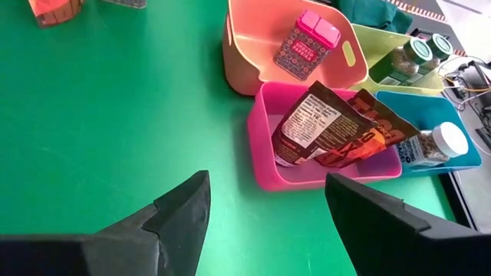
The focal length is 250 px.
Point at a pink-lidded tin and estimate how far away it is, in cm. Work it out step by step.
Position in the image: (306, 42)
Opposite edges: (289, 34), (324, 58)
Apparent span = sqrt((324 - 289)^2 + (58 - 34)^2) = 42 px
Physical span ≈ 6.1 cm
Depth = focal length * physical span / apparent span = 250 * 6.1 / 42 = 36.3 cm
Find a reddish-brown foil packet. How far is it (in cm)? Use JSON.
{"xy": [334, 126], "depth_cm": 27.0}
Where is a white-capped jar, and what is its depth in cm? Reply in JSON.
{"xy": [437, 142], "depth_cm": 31.0}
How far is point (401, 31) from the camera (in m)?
0.499
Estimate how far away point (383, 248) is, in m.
0.070
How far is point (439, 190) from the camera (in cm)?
42.6
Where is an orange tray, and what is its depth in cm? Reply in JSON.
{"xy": [253, 65], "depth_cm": 28.5}
